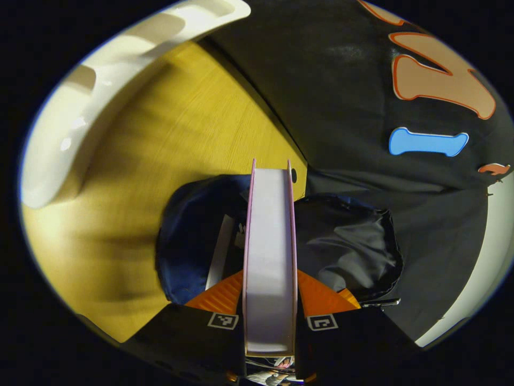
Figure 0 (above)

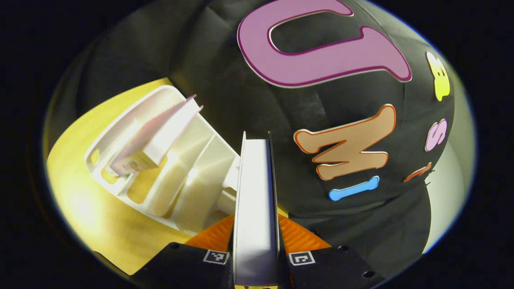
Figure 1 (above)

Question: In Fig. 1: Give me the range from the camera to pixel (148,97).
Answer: 0.231 metres.

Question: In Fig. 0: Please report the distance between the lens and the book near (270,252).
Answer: 0.117 metres.

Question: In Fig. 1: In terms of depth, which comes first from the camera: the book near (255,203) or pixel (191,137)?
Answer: The book near (255,203).

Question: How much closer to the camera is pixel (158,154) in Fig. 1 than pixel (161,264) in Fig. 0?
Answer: 0.029 metres.

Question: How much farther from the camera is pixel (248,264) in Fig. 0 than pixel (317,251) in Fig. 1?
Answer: 0.053 metres.

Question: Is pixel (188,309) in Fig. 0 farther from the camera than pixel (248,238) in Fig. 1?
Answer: No.

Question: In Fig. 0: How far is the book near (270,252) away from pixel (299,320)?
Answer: 0.059 metres.

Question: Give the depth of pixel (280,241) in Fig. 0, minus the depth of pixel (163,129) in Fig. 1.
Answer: -0.046 metres.

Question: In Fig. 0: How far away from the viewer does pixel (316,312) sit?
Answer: 0.071 metres.

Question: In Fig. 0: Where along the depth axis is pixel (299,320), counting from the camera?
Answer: 0.070 metres.

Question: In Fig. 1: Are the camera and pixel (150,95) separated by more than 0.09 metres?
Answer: Yes.

